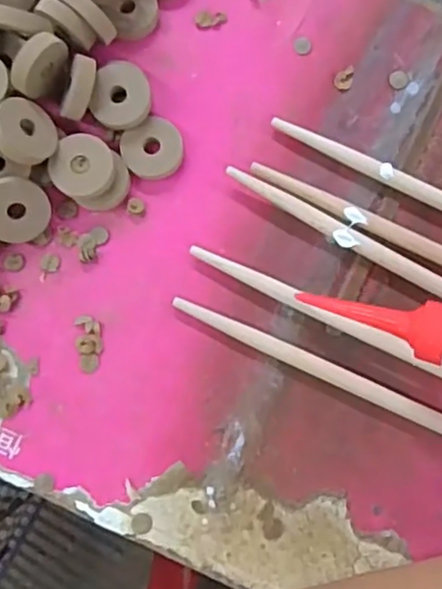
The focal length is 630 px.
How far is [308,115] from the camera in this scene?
1.195ft

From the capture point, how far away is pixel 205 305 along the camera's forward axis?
35.5 centimetres

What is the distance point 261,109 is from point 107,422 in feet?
0.652

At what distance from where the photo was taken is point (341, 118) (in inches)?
14.34

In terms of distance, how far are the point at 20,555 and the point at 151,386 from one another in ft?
2.462

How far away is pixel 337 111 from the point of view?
36.4 centimetres

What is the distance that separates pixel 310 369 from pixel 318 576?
0.108 metres

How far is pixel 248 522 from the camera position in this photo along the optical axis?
346mm

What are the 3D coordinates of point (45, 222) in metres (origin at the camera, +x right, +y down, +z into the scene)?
(-0.097, -0.040, 0.352)

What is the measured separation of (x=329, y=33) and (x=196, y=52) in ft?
0.269

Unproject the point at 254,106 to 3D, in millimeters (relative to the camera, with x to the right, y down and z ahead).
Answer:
(20, -112, 367)

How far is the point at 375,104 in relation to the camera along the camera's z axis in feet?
1.196

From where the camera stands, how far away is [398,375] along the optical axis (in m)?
0.349

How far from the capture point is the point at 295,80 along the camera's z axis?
0.368m

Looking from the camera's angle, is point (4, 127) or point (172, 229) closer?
point (4, 127)

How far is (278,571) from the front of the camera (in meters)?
0.343

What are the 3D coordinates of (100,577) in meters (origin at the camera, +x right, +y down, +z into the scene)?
(-0.173, 0.408, 0.956)

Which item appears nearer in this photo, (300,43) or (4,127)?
(4,127)

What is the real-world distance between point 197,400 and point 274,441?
0.048 m

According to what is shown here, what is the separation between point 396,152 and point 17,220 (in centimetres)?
21.9
